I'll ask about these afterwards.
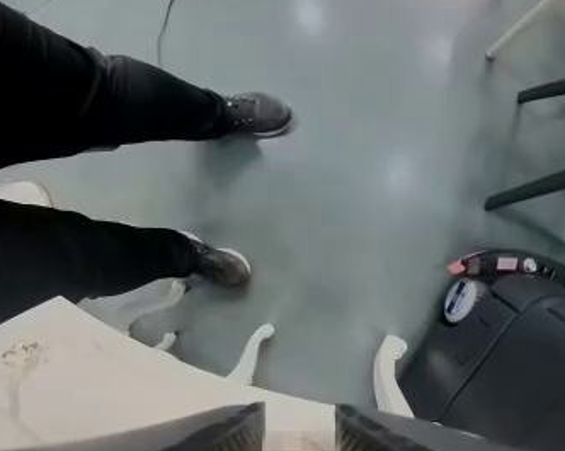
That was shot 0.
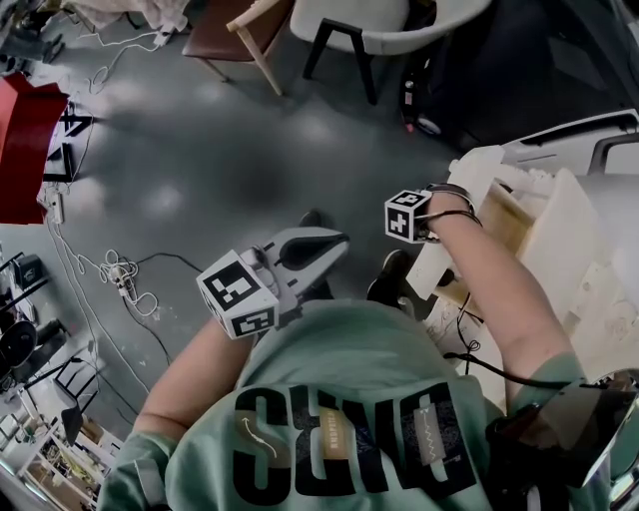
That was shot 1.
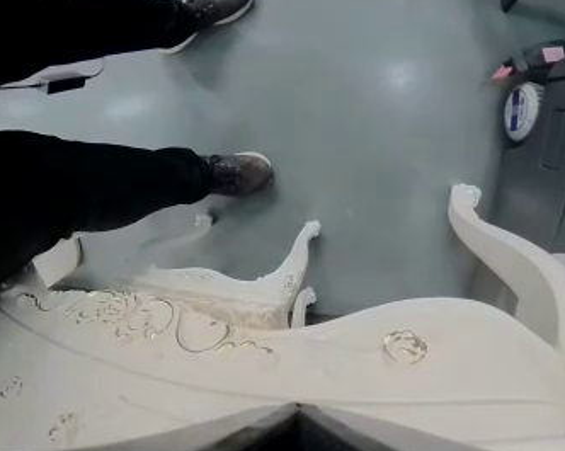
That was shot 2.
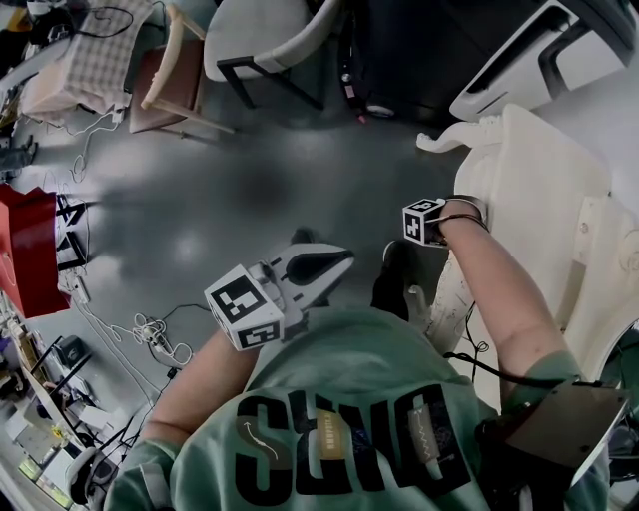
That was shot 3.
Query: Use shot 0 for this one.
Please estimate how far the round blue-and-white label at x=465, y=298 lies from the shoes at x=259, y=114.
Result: approx 0.737 metres
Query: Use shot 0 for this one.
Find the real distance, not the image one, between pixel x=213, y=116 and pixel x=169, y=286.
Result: About 0.580 metres.
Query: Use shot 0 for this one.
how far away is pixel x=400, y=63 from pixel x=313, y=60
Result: roughly 0.238 metres
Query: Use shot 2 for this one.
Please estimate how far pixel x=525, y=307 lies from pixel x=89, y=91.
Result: They're about 1.247 metres apart.
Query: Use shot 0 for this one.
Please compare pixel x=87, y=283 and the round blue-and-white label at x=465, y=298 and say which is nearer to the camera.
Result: That would be pixel x=87, y=283.
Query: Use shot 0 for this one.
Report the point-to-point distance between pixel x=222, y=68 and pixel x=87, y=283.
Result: I'd say 0.685 metres.
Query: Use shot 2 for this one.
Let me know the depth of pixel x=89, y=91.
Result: I'd estimate 0.759 metres.
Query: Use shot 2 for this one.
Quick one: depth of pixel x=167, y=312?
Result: Looks like 0.215 metres.
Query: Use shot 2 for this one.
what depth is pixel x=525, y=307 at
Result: It's about 0.243 metres away.
